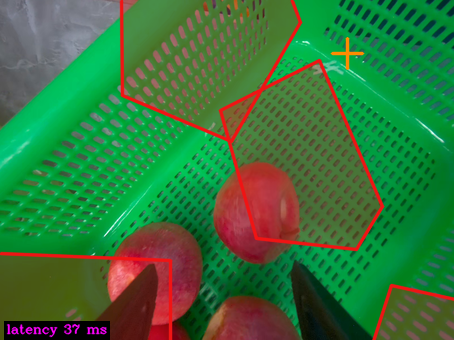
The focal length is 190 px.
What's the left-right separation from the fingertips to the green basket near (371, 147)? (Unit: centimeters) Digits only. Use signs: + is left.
-13.1
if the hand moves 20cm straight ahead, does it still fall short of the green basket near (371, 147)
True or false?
False
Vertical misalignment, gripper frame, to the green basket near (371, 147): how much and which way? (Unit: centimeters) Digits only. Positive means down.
-2.5
